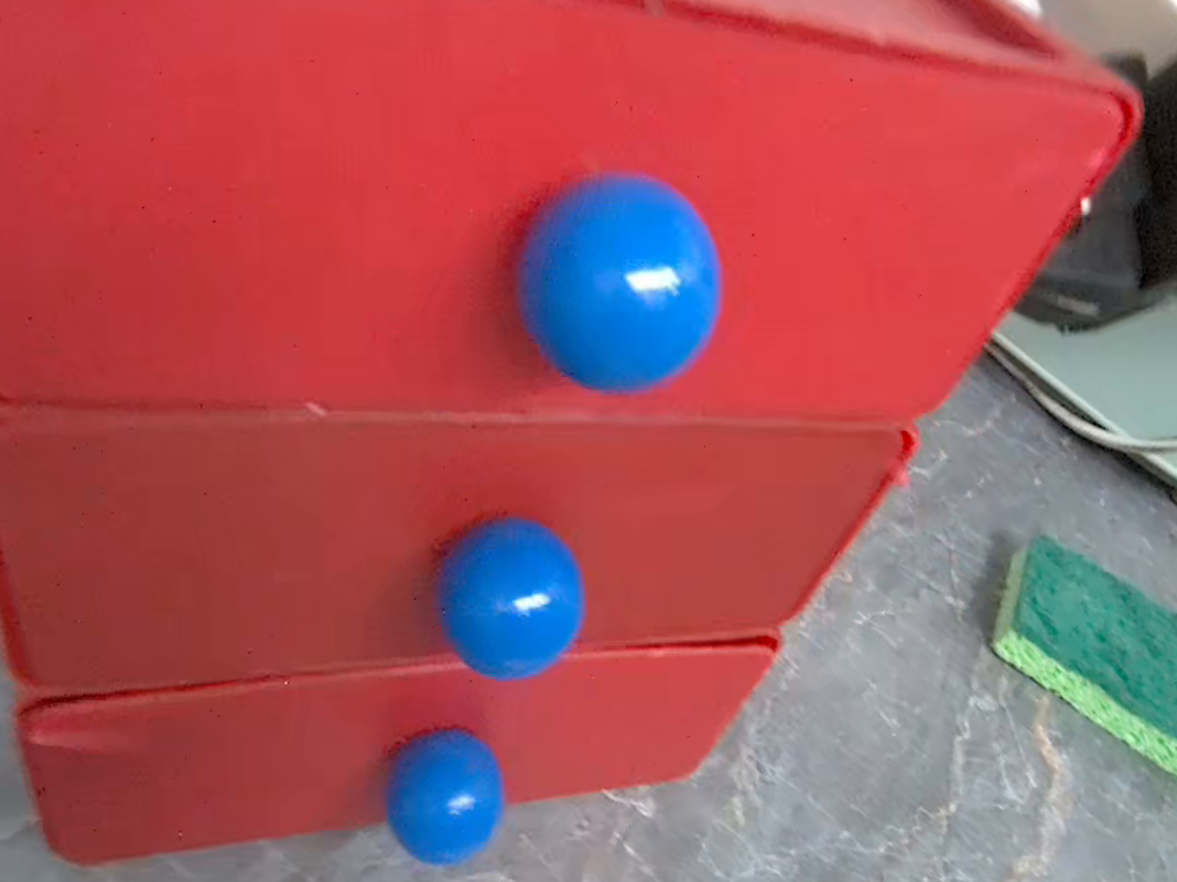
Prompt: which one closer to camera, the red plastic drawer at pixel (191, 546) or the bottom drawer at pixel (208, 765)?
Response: the red plastic drawer

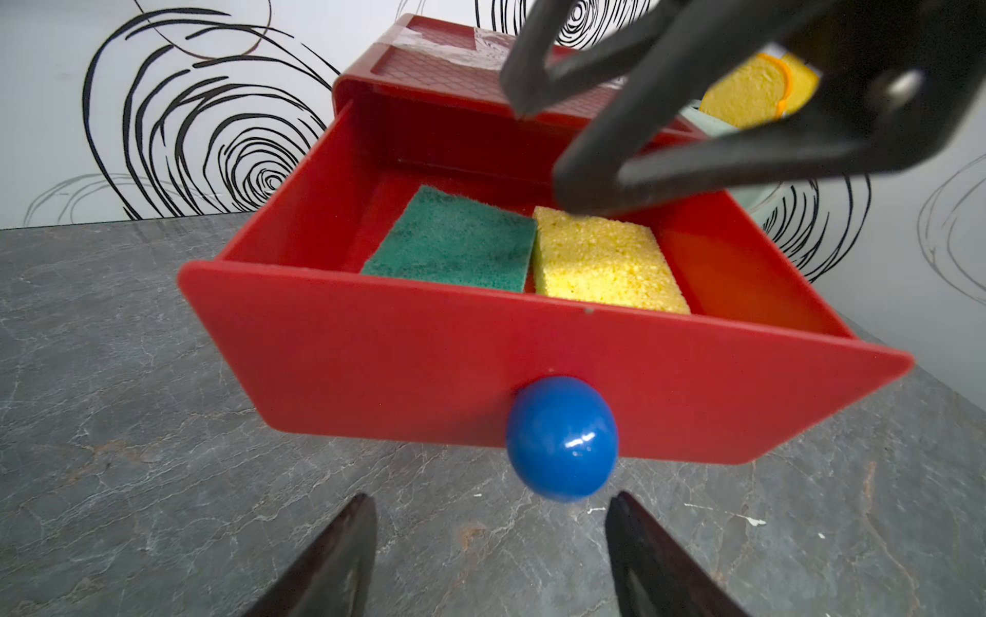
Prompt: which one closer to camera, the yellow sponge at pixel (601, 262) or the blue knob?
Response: the blue knob

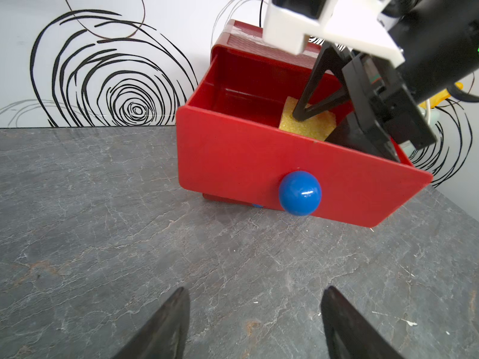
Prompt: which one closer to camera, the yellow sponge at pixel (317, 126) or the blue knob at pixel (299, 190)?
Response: the blue knob

